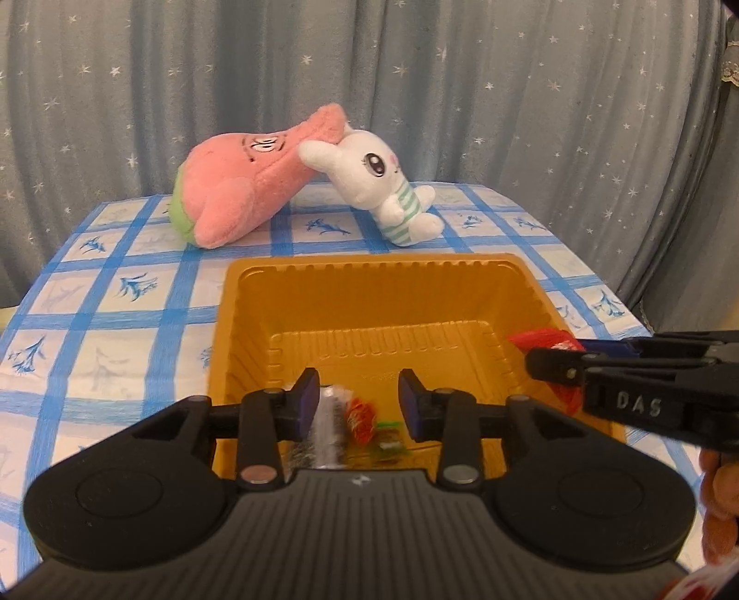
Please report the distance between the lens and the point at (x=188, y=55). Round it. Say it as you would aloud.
Forty-three centimetres
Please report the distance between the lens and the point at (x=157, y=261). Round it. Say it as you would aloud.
Thirty-seven centimetres
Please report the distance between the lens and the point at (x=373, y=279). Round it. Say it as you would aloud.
Twenty-nine centimetres
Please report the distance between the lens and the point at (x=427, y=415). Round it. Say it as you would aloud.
Ten centimetres
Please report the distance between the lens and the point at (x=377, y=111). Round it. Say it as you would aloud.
Fifty-seven centimetres
